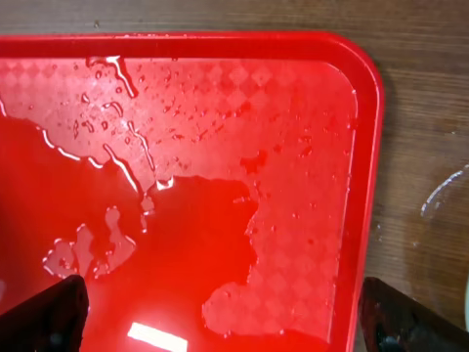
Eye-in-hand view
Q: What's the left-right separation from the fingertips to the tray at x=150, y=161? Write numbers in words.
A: left six centimetres
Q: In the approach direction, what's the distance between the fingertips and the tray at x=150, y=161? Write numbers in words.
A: sixteen centimetres
